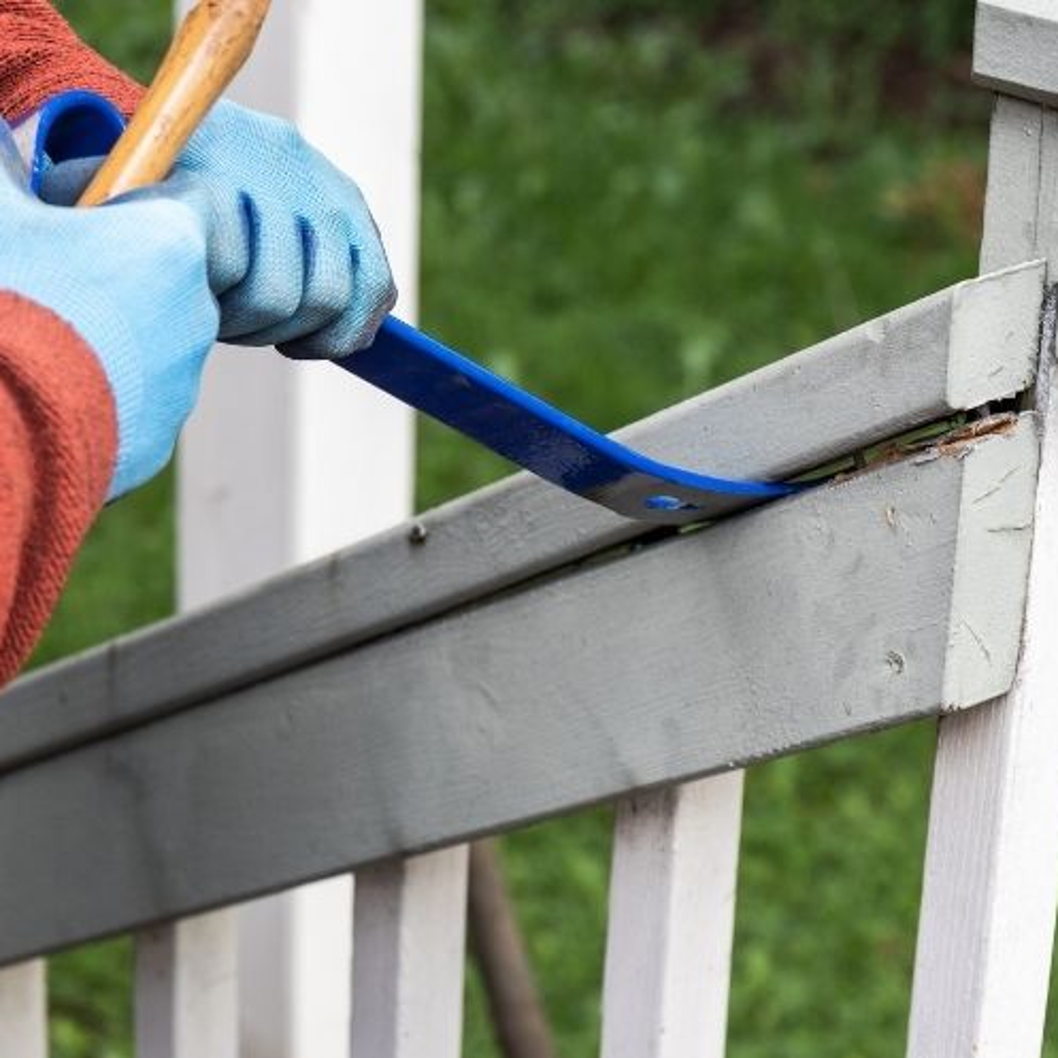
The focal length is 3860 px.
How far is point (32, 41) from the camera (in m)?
1.727
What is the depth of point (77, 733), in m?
1.935
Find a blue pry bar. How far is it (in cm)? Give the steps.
Position in the image: (467, 379)
Opposite edges: (37, 124), (703, 518)
Size in the image = sqrt((703 - 37)**2 + (518 - 124)**2) = 774 px
Actual size ~ 31.7 cm
Depth = focal length * actual size / size in the image = 3860 * 31.7 / 774 = 158.1 cm
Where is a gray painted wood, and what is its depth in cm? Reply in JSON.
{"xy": [488, 714], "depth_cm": 169.9}
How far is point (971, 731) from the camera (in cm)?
155.2
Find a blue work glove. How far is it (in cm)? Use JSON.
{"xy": [86, 277], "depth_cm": 146.1}
